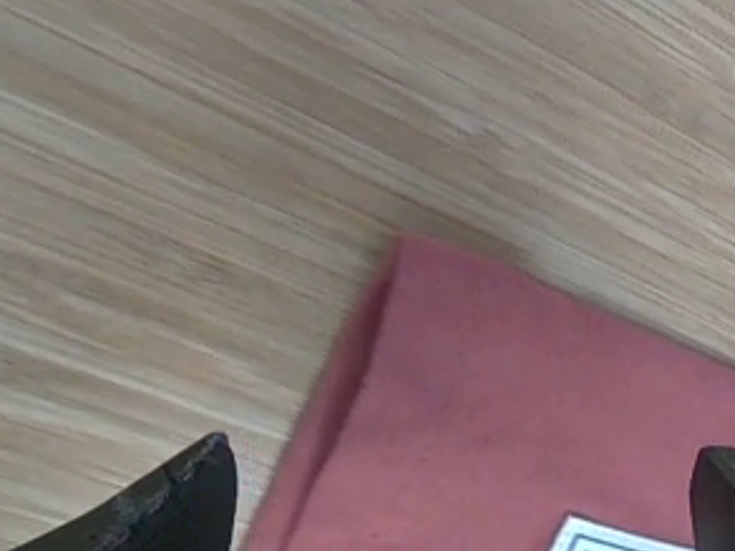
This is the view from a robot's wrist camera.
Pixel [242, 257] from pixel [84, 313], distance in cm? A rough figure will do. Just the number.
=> 3
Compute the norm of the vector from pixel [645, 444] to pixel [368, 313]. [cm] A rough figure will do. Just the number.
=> 6
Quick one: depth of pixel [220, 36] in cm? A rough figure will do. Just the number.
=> 16
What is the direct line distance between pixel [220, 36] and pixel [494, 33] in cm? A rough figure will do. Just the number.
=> 5
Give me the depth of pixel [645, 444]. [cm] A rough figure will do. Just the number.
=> 20
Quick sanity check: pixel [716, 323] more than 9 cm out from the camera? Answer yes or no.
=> yes
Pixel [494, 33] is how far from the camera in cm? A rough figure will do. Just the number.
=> 17
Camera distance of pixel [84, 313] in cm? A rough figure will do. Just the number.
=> 17
